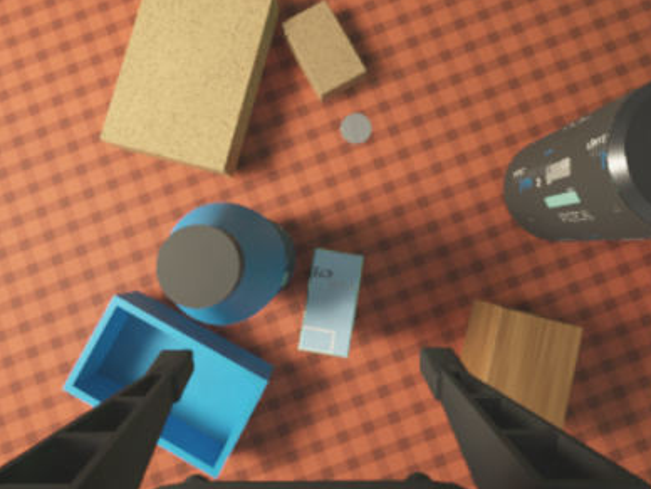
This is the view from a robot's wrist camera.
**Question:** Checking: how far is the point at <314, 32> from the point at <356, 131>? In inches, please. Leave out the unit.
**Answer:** 2.7

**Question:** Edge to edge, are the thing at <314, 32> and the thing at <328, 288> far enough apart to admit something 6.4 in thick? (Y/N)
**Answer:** N

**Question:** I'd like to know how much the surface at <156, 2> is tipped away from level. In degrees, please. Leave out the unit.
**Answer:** 0

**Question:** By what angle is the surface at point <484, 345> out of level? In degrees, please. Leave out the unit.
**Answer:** 89

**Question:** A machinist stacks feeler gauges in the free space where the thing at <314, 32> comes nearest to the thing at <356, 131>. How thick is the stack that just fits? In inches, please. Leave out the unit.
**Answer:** 0.6

